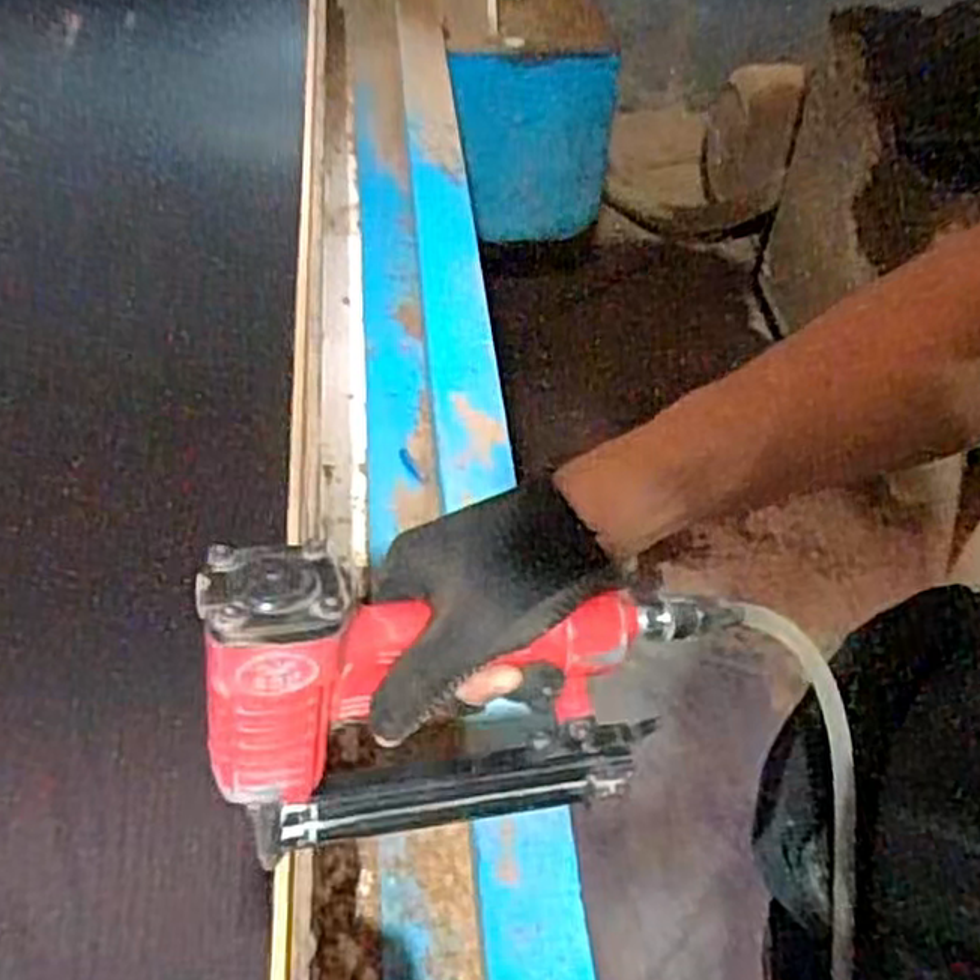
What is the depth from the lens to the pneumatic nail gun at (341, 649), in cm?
47.8
